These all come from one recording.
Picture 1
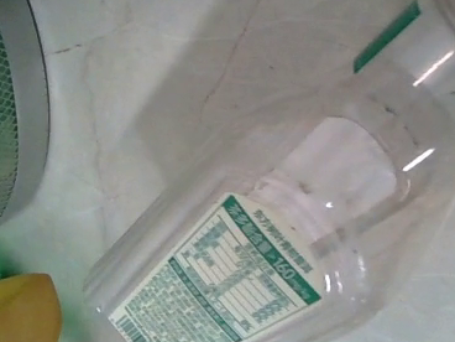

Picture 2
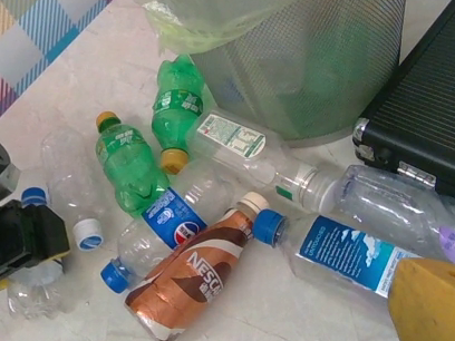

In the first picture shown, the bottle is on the right.
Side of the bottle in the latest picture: left.
